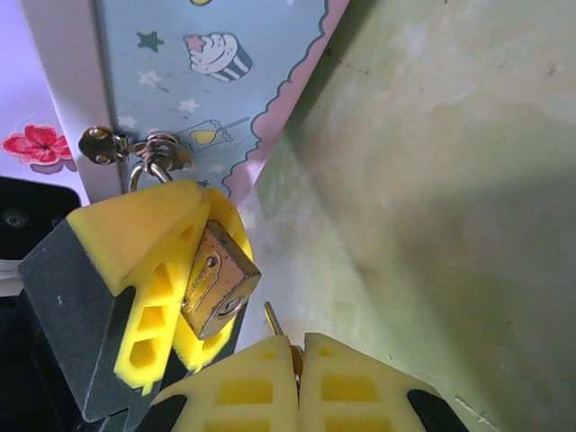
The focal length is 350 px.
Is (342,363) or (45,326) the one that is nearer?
(342,363)

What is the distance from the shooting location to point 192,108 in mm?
117

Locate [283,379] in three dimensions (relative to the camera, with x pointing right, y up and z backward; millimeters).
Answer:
(-1, -32, -69)

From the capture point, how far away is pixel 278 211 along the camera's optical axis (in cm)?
17.7

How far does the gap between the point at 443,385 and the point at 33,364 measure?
127mm

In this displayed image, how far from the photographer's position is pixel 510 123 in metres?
0.064

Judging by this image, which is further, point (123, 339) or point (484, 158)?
point (123, 339)

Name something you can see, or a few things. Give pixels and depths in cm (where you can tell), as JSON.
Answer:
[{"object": "key", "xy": [274, 317]}, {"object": "padlock", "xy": [217, 282], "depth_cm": 10.7}]

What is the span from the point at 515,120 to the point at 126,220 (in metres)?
0.100

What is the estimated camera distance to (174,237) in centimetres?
10.2

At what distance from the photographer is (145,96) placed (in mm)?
109

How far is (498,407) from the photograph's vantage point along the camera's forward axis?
0.069 meters

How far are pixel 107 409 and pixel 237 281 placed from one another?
2.01 inches

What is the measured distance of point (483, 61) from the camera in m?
0.068

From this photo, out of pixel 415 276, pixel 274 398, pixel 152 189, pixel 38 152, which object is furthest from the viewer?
pixel 38 152

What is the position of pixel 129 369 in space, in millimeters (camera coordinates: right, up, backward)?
(-47, -44, -101)

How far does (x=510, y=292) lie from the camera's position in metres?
0.066

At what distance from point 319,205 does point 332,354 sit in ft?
0.220
